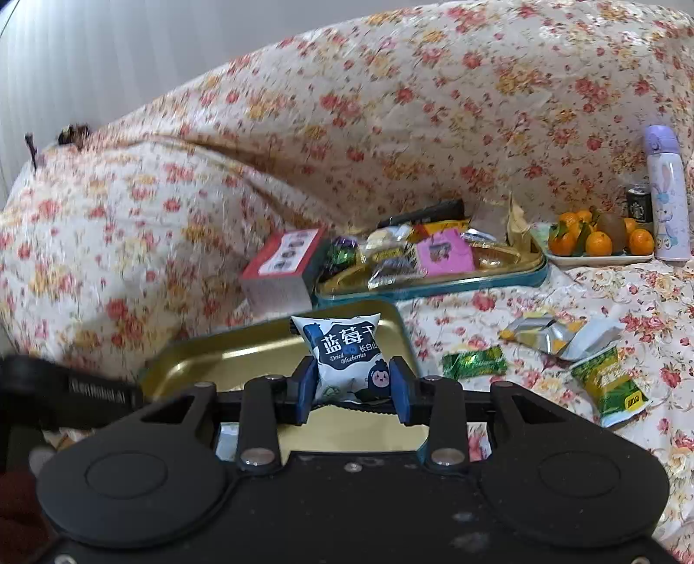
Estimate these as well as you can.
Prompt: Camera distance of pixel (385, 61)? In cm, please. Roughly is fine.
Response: 38 centimeters from the camera.

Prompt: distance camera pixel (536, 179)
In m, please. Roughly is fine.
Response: It's about 0.43 meters away.

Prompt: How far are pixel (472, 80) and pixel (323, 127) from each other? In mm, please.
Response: About 229 millimeters.

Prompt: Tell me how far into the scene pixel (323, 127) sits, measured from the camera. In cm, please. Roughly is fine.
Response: It's roughly 44 centimeters from the lens.

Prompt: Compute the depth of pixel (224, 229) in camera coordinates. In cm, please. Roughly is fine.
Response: Looks like 45 centimeters.

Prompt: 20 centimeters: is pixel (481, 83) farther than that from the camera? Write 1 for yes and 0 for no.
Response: 1

